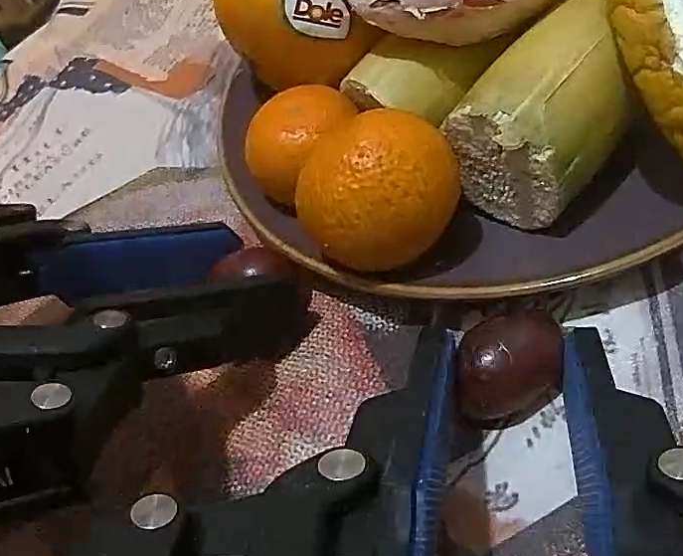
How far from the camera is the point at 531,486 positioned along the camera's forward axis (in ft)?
0.366

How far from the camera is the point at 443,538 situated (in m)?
0.113

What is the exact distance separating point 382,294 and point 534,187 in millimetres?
46

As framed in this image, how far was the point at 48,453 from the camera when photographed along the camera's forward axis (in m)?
0.081

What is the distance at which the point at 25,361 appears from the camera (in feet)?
0.316

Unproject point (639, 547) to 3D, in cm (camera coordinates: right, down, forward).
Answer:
(3.5, 3.6, 6.6)

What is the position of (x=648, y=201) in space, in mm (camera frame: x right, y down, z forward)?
(68, -17, 125)

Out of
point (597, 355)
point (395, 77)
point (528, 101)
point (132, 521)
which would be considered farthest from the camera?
point (395, 77)

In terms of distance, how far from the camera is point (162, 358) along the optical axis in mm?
120

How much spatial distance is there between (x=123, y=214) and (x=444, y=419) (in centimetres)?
14.8

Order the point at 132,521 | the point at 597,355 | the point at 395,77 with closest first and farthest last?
the point at 132,521 < the point at 597,355 < the point at 395,77

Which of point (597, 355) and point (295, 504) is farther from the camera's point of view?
point (597, 355)

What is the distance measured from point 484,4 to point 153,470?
0.454 feet

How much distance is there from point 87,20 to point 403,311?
1.189 feet

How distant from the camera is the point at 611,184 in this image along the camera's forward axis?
0.445ft

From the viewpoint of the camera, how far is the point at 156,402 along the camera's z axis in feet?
0.511

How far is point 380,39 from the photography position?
0.162m

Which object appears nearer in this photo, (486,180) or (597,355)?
(597,355)

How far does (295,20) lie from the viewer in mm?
156

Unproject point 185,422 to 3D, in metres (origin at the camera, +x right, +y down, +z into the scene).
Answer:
(-0.040, 0.036, 0.149)

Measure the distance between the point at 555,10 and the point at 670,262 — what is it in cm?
6.9

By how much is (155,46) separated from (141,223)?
11.6cm
